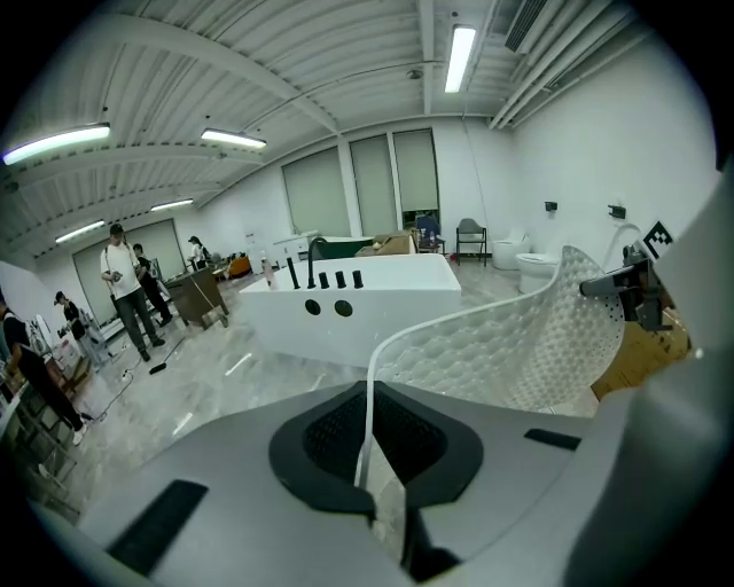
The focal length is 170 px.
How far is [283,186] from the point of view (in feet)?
12.23

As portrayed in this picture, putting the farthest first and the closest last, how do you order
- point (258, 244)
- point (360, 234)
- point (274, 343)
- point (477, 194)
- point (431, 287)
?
1. point (258, 244)
2. point (360, 234)
3. point (477, 194)
4. point (274, 343)
5. point (431, 287)

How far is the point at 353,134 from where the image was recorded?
9.338 feet

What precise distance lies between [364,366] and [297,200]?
4.35 meters

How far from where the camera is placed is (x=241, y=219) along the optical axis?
4.41 metres

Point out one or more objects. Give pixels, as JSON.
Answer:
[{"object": "mat", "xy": [515, 343]}]

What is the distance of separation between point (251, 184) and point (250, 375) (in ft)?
17.02

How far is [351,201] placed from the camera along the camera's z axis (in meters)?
3.47

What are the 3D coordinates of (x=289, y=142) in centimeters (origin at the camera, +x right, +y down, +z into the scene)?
(-175.2, -349.9, 299.8)

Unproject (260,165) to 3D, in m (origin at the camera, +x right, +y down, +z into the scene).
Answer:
(-2.723, -3.368, 3.445)

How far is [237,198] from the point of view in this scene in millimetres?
4156

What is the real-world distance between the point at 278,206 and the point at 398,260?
4.19 meters

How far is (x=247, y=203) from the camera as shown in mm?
4142

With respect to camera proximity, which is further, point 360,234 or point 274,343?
point 360,234

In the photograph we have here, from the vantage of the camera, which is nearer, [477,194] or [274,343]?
[274,343]

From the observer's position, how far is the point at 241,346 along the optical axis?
58.51 inches

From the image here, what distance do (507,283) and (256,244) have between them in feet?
19.51

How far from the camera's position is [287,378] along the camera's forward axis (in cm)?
110.0
